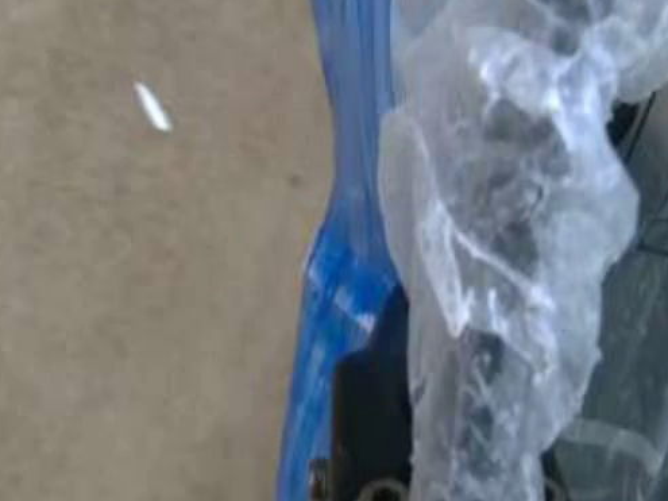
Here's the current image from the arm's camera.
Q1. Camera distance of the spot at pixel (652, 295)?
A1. 27.5 cm

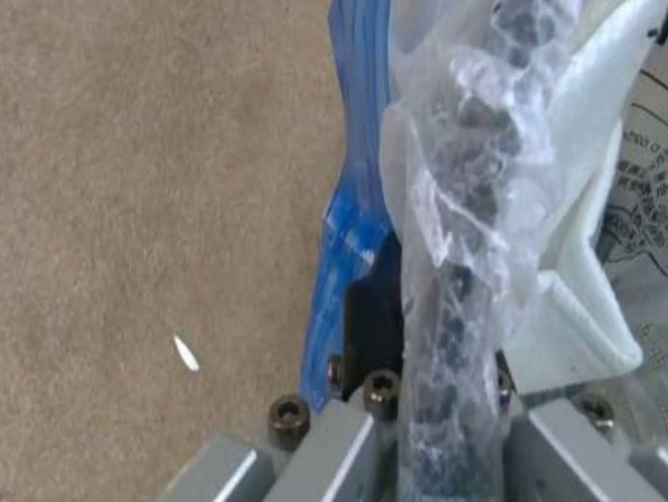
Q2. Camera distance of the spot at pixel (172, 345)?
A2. 42.0 cm

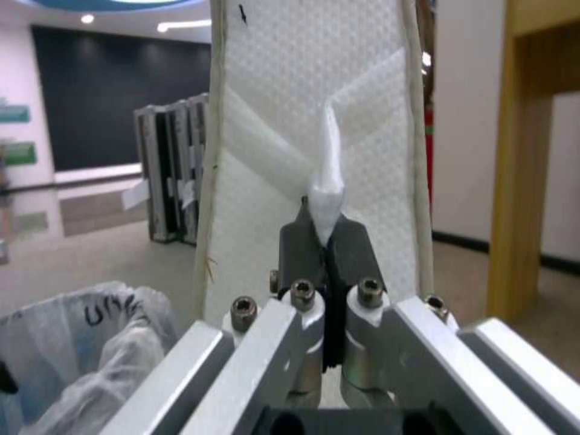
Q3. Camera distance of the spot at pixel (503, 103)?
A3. 79.6 cm

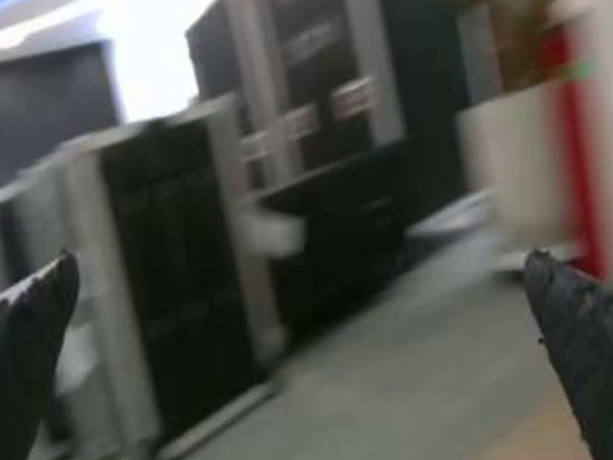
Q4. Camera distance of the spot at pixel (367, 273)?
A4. 215.8 cm

